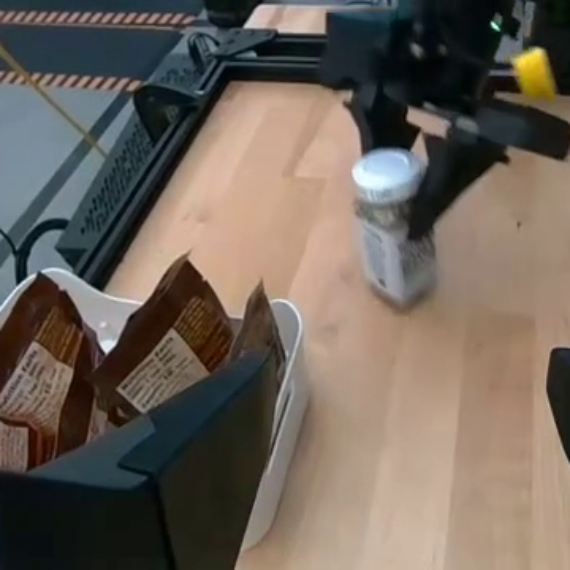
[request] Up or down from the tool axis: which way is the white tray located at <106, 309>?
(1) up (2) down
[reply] 2
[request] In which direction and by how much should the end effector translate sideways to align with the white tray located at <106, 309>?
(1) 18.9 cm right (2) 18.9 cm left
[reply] 2
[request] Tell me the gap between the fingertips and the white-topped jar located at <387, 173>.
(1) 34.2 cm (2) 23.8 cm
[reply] 2
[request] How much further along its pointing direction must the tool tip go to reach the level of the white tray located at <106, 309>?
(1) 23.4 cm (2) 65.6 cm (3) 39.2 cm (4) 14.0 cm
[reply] 1
